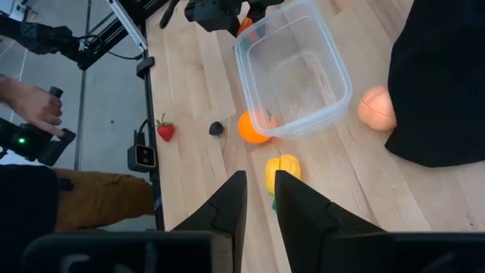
Side of the strawberry at (165, 128) with respect to the end effector: left or right? Answer: My answer: left.
Before grasping the peach-coloured ball at (376, 109), should you move the gripper right? Answer: yes
By how much should the gripper move forward to bring its tips level with the peach-coloured ball at (376, 109)? Answer: Estimated 17.7 cm.
